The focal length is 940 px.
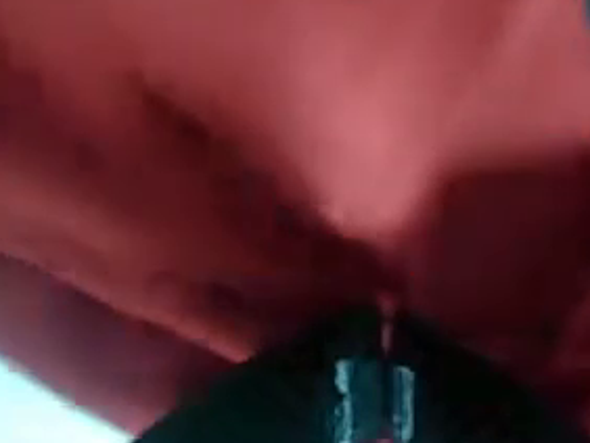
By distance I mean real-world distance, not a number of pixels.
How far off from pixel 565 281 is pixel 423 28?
0.04m

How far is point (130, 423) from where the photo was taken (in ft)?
0.46

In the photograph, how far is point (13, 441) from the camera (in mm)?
157

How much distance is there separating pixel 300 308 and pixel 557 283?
0.117 ft

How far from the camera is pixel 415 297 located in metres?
0.13

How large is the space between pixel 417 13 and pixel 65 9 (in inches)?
1.63

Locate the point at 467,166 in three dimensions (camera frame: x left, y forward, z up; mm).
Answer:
(-21, 115, 7)

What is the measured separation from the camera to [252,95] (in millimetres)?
115

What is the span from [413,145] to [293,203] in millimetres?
18

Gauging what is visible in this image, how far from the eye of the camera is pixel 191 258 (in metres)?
0.13

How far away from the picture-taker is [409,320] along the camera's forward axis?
0.418ft

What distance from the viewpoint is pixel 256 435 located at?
107 millimetres

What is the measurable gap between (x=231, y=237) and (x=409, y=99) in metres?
0.03

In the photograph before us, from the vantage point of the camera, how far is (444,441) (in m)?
0.10

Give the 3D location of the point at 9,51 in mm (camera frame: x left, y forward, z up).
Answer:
(34, 119, 20)

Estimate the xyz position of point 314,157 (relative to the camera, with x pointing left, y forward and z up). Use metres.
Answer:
(-0.002, 0.117, 0.008)

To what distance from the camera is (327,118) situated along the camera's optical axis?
0.11m

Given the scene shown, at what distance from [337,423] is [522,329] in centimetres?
2.8

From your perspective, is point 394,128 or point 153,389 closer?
point 394,128
